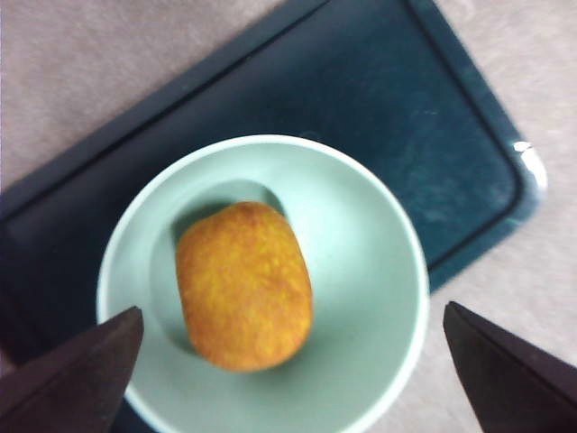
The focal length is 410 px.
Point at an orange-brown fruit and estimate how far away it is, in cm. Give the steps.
Pixel: (244, 284)
Edge pixels: (227, 207), (262, 369)
Apparent span = √((262 - 227)² + (369 - 207)²) = 166 px
Actual span ≈ 6.8 cm
Distance = focal length · actual span / apparent span = 410 · 6.8 / 166 = 16.8 cm
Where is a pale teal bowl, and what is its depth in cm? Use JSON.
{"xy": [361, 207], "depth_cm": 17.8}
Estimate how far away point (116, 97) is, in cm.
20.6
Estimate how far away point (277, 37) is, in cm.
20.9
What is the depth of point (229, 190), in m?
0.189
